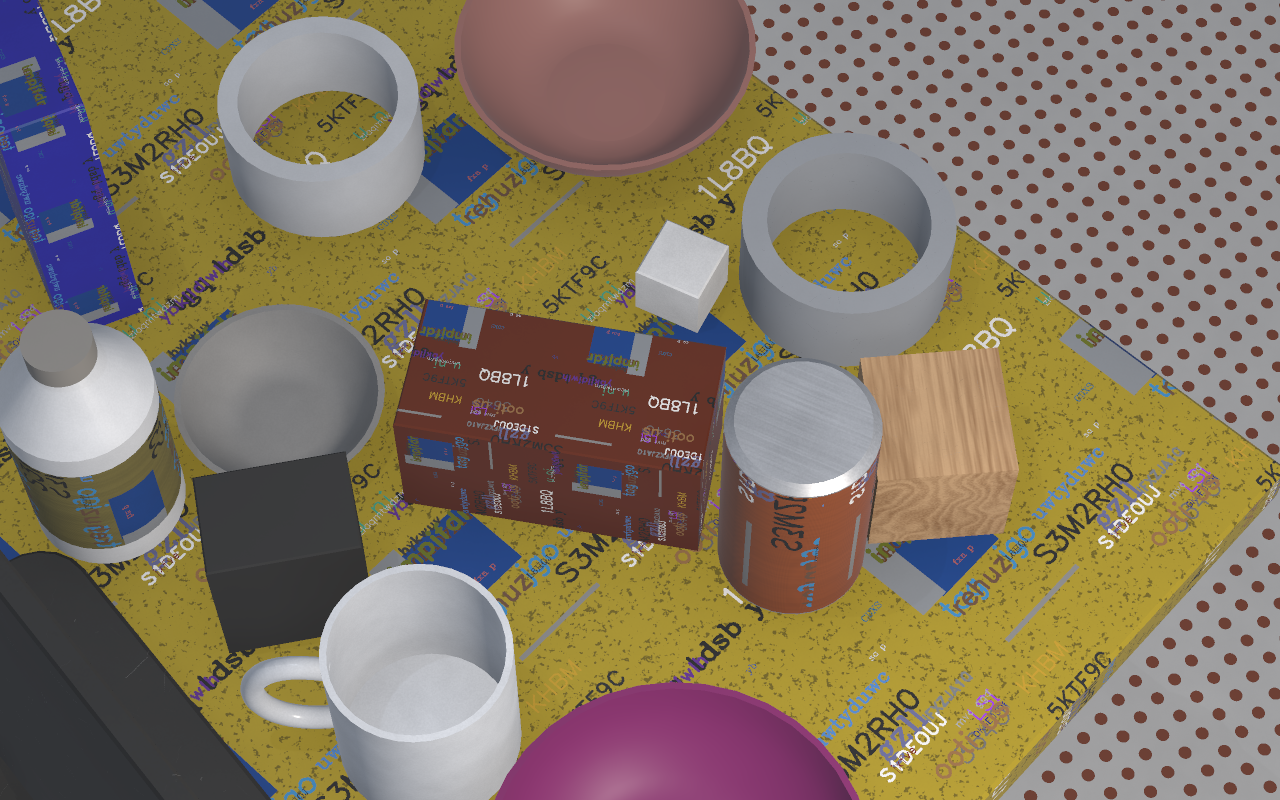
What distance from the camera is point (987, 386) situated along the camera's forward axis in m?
1.274

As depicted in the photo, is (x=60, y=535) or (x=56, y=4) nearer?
(x=60, y=535)

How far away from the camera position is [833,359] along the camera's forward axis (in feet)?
4.414

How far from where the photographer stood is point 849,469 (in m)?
1.186

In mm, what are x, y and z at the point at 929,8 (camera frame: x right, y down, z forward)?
(261, -353, 2605)

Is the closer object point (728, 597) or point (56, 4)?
point (728, 597)

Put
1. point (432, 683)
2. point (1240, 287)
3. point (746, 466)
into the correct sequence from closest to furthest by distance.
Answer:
point (746, 466) < point (432, 683) < point (1240, 287)

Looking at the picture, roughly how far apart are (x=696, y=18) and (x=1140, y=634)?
1.235ft

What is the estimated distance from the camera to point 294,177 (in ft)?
4.410

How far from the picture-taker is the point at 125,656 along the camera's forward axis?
1.267 m

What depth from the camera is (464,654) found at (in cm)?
126.7

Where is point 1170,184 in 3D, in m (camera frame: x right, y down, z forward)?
(0.462, -0.188, 2.513)

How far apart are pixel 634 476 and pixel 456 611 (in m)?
0.097

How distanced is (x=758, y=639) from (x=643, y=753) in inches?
3.19

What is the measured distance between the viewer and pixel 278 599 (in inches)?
48.87

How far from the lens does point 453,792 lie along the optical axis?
1217 mm

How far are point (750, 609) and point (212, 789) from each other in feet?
0.818
